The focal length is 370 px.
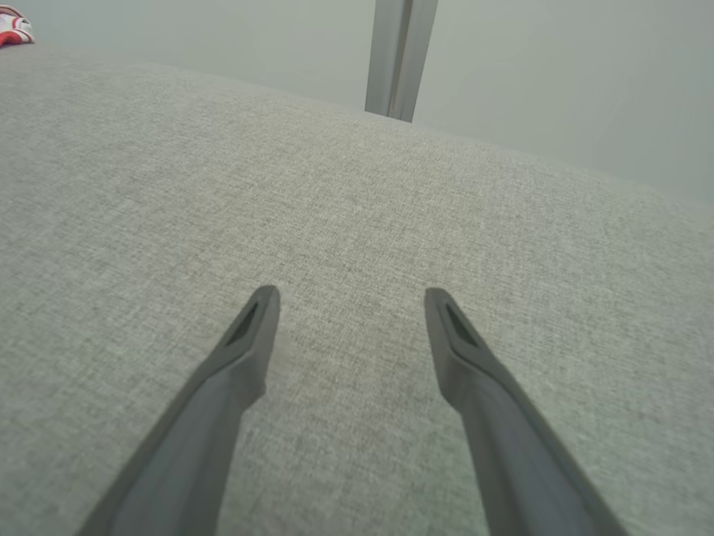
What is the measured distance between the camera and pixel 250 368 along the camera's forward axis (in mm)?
80

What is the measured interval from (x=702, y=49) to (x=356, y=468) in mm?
568

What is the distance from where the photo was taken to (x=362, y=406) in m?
0.099

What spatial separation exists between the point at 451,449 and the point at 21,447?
0.351ft

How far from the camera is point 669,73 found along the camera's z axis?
42.0cm

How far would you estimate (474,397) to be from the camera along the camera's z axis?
7.5cm

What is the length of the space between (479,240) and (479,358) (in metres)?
0.087

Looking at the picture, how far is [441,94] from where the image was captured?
1.701ft

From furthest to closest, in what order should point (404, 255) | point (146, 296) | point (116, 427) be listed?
1. point (404, 255)
2. point (146, 296)
3. point (116, 427)

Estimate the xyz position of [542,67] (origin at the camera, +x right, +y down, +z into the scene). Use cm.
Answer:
(23.1, -25.0, 45.8)

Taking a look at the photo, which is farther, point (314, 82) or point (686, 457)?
point (314, 82)

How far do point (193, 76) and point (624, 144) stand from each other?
0.519 metres

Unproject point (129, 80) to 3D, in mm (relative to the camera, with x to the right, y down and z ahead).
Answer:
(-166, -138, 254)

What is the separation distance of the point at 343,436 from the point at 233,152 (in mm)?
150

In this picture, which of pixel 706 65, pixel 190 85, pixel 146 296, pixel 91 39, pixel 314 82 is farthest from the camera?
pixel 91 39

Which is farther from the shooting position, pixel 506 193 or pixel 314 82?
pixel 314 82

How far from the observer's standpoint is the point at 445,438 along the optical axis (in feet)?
0.315

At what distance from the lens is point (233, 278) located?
0.409ft

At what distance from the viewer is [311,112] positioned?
242 mm

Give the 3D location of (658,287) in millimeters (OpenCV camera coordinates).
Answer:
(122, 8, 151)

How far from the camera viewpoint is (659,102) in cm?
44.1

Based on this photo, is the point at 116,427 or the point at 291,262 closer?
the point at 116,427

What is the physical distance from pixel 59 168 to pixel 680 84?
0.600 meters
